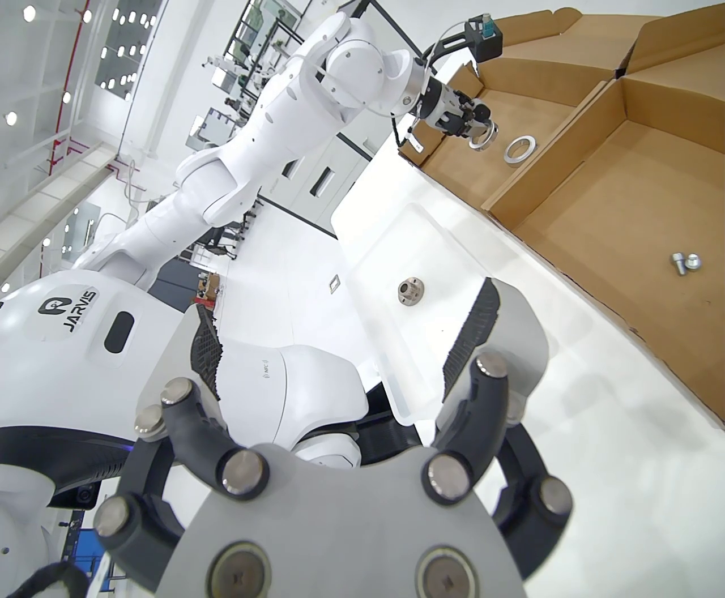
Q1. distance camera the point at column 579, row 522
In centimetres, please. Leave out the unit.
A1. 23.4

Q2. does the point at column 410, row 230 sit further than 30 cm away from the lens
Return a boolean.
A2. True

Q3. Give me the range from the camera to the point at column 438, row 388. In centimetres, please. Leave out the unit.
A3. 41.1

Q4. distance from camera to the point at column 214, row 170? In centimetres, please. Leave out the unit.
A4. 42.3

